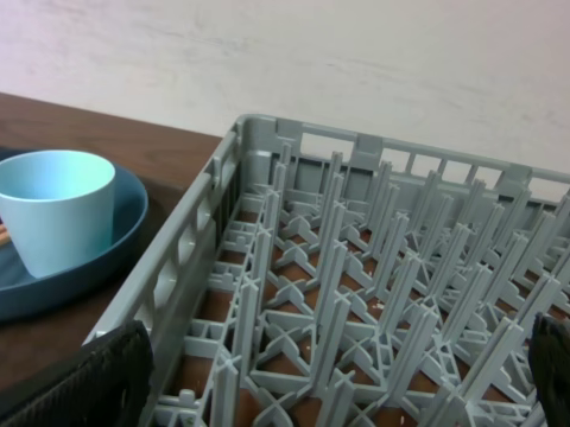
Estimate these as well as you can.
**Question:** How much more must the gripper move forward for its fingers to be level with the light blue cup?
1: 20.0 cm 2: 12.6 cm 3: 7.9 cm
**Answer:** 1

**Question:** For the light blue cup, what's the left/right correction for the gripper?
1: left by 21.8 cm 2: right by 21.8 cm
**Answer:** 1

